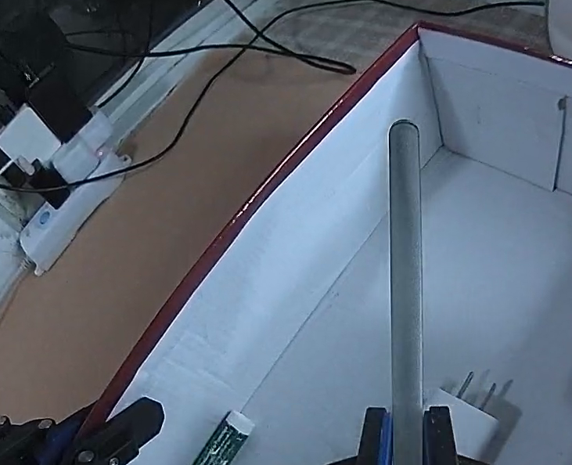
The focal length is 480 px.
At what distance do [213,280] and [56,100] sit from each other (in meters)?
0.304

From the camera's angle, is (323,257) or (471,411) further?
(323,257)

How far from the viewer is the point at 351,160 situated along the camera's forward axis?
0.249m

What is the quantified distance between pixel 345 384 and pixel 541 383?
10.5 centimetres

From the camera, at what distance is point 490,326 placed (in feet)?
0.775

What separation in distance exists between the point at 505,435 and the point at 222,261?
158 mm

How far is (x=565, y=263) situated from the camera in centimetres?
23.7

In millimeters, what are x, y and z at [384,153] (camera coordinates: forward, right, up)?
(270, 55, 45)

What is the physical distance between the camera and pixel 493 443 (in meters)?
0.203

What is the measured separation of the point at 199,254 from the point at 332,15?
11.75 inches

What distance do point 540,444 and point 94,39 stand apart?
0.555m

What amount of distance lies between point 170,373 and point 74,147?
284 mm

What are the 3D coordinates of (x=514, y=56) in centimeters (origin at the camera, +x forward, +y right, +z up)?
(21.1, 10.7, 9.1)

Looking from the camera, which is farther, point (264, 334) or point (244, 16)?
point (244, 16)

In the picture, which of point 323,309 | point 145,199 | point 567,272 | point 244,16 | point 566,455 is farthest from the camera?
point 244,16

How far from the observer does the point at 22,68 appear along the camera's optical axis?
0.380m

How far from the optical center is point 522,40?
14.24 inches

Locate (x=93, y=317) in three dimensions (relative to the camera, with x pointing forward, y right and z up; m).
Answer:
(0.363, -0.157, -0.061)

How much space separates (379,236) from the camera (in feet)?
0.963

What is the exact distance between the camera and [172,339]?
0.204 metres

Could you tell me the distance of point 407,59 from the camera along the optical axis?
245 mm

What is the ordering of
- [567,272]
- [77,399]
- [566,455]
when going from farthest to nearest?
[77,399] > [567,272] > [566,455]

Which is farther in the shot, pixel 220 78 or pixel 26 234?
pixel 220 78
